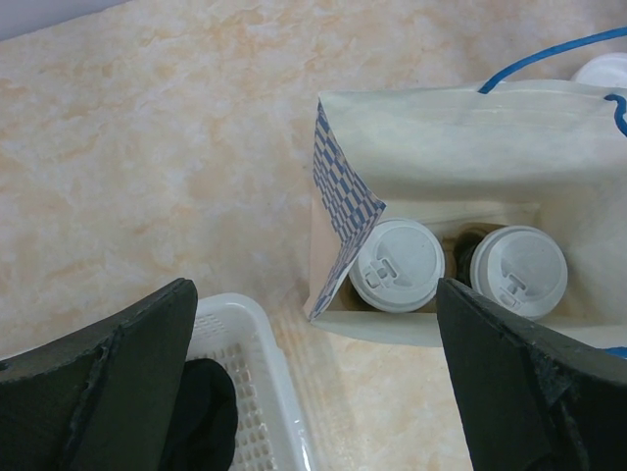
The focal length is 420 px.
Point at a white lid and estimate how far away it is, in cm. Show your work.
Location: (398, 269)
Opposite edges: (379, 308), (421, 225)
Apparent span = sqrt((421 - 379)^2 + (308 - 225)^2) = 93 px
True span: about 8.6 cm
Depth = focal length * true span / apparent span = 420 * 8.6 / 93 = 38.8 cm
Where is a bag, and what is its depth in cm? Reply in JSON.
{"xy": [516, 152], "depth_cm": 32.6}
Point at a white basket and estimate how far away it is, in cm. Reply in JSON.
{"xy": [233, 340], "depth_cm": 46.7}
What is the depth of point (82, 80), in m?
0.54
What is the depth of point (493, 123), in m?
0.28
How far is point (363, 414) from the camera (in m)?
0.47
